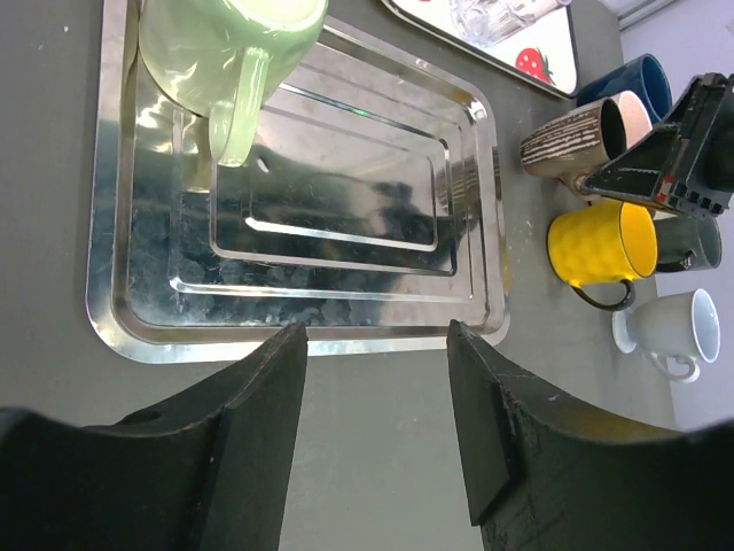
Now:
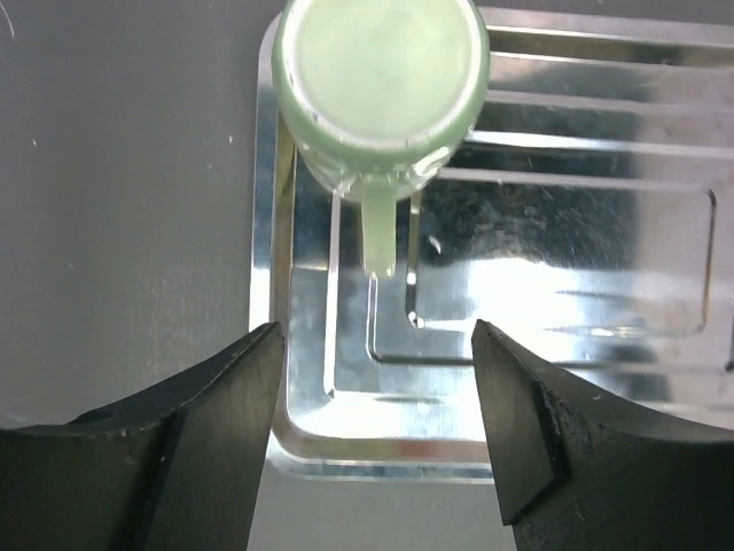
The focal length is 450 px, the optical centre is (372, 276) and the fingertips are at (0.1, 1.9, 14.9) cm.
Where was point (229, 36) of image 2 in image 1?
out of view
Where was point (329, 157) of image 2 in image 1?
[212, 30]
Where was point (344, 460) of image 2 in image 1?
[193, 345]
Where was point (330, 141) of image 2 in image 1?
[225, 7]
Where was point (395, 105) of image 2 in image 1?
out of view
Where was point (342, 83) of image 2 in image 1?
out of view
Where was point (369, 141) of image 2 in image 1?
[255, 14]
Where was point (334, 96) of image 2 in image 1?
out of view
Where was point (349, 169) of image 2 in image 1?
[232, 40]
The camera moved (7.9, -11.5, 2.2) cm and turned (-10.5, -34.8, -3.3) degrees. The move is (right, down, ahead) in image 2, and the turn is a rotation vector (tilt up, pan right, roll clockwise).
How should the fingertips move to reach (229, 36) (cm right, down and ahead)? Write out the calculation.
Match in image 1: out of view, so can't triangulate
Depth ≈ 24.0 cm
Right of the camera ≈ -7.7 cm
Down from the camera ≈ -13.0 cm
From the fingertips = (right, down, depth) - fingertips = (-7.7, -13.0, 24.0) - (0.1, 1.9, 14.9) = (-7.8, -14.9, 9.1) cm
Between the fingers? no
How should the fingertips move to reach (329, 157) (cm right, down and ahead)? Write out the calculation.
Match in image 1: (212, 30)
Lens distortion: small
Without the rotation = (212, 30) rotated by (10.5, 34.8, 3.3) degrees = (512, -88)
Disparity in y = -88 - 157 = -245 px
Pixels from centre = -88 - 276 = -364 px
Depth = (focal length · move down - pixels from centre · move ahead) / disparity = (450 · (-11.5) - (-364) · 2.2) / (-245) = (-5175 - (-800.8)) / (-245) = -4374.2 / (-245) = 17.9 cm
Right of the camera = (x - centre x) · depth / focal length = (329 - 372) · 17.9 / 450 = -1.7 cm
Down from the camera = (y - centre y) · depth / focal length = (157 - 276) · 17.9 / 450 = -4.7 cm
From the fingertips = (right, down, depth) - fingertips = (-1.7, -4.7, 17.9) - (0.1, 1.9, 14.9) = (-1.8, -6.6, 3.0) cm
Between the fingers? no
